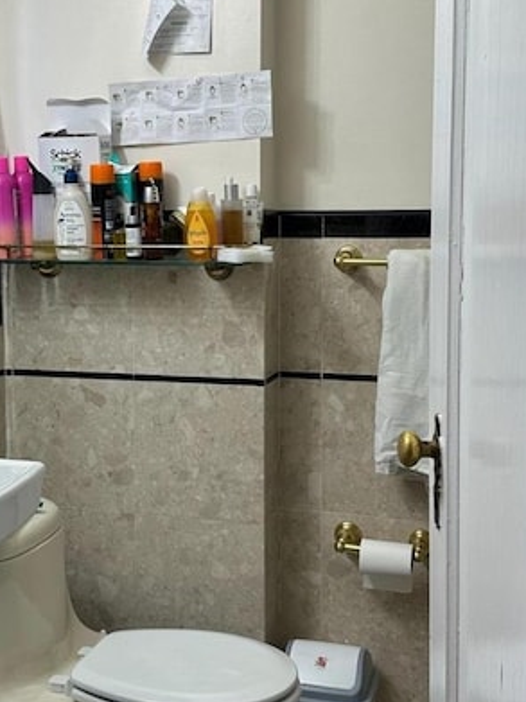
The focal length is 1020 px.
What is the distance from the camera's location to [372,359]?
2252mm

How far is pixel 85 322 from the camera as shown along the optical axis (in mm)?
2267

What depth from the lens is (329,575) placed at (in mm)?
2334

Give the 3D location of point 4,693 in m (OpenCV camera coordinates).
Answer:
(-0.47, 0.62, 1.80)

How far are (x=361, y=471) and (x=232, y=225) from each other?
2.05ft

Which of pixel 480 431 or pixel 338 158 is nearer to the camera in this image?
pixel 480 431

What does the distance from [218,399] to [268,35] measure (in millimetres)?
784

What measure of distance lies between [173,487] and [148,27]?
1.00 meters

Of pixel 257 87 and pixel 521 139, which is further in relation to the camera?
pixel 257 87

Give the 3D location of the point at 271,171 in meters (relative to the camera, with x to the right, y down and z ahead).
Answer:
(0.02, -0.39, 2.23)

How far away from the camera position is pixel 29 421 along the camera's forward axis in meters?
2.31

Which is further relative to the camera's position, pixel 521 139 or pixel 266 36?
pixel 266 36

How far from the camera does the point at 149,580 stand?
7.54ft

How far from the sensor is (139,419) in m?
2.27

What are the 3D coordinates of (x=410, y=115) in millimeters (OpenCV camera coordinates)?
(307, -496, 2170)

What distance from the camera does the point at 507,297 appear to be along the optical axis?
2.69ft

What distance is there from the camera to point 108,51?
2.19 meters

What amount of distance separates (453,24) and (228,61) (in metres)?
1.10

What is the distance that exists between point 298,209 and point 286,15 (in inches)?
16.6

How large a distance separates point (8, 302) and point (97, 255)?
312 millimetres

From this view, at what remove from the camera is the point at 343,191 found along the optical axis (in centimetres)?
222

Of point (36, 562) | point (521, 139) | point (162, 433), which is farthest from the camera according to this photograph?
point (162, 433)

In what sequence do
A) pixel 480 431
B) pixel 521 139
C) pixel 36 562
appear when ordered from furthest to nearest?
pixel 36 562 > pixel 480 431 > pixel 521 139
